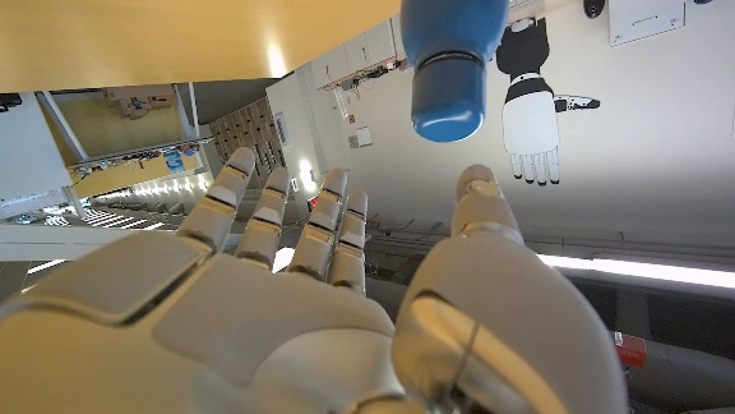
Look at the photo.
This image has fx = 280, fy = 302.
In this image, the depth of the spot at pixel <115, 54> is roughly 83.2 cm.
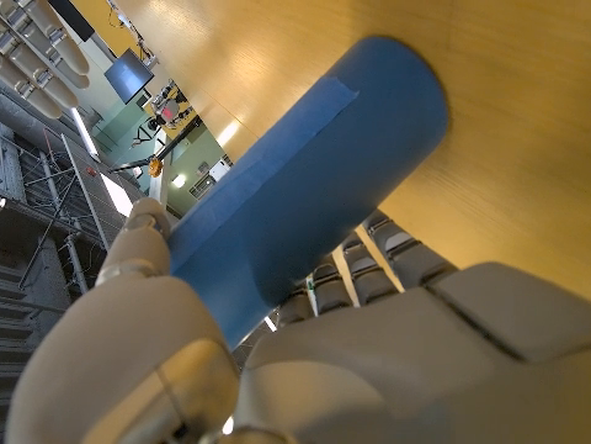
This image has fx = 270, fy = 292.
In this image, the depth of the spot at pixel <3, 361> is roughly 271.2 cm.
